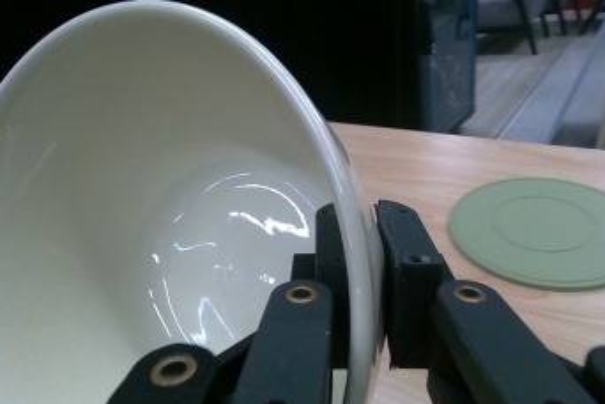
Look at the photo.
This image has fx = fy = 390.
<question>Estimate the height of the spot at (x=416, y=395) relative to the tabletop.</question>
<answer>Its height is 0 millimetres.</answer>
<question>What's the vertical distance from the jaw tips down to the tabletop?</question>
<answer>The drop is 167 millimetres.</answer>
